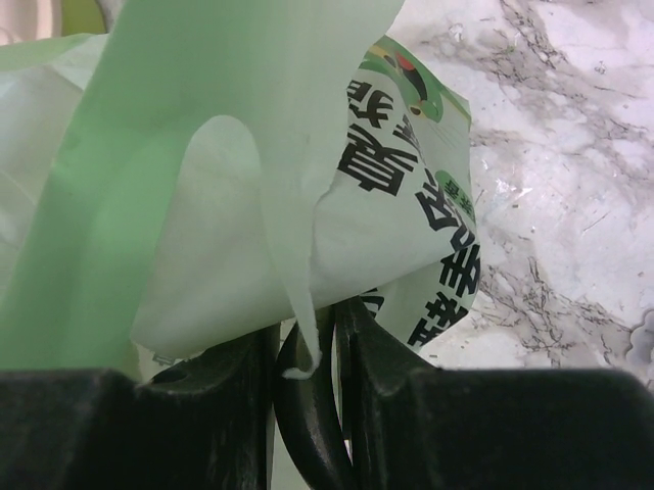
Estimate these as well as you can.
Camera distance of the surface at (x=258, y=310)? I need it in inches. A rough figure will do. 4 in
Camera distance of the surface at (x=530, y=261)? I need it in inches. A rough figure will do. 12 in
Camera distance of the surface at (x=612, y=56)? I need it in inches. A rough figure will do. 10 in
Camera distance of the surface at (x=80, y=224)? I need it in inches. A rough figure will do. 3 in
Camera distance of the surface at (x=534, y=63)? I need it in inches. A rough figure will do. 11 in
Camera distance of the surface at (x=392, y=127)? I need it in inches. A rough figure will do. 5 in
